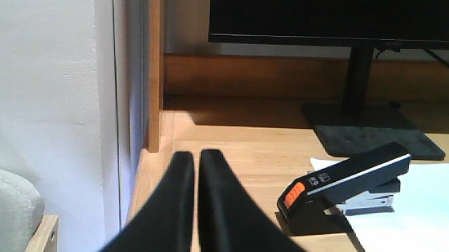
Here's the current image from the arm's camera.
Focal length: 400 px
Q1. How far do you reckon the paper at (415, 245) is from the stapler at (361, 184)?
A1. Somewhere around 7.6 centimeters.

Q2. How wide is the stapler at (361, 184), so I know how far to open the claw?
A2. Something like 6.0 centimeters.

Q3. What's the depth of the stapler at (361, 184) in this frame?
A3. 43.4 centimeters.

